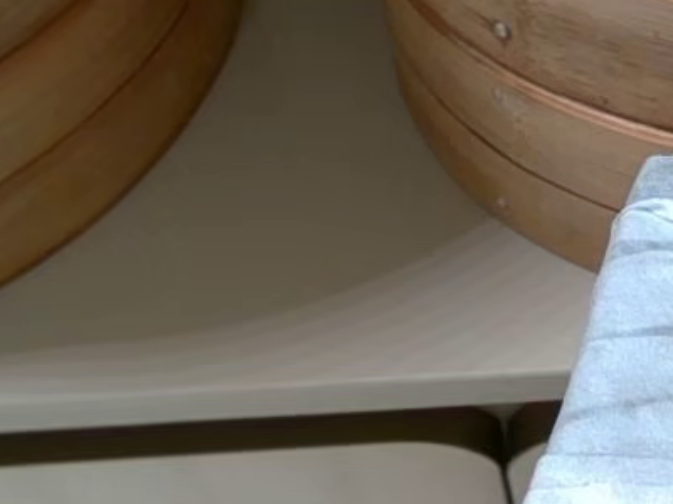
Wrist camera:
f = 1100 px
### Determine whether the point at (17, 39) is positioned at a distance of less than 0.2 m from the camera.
No

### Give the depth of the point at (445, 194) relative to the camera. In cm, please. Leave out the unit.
34

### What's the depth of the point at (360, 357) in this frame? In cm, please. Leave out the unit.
31

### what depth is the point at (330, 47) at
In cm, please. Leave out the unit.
39

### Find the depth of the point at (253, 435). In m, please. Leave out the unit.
0.33

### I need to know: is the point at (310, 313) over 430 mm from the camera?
No

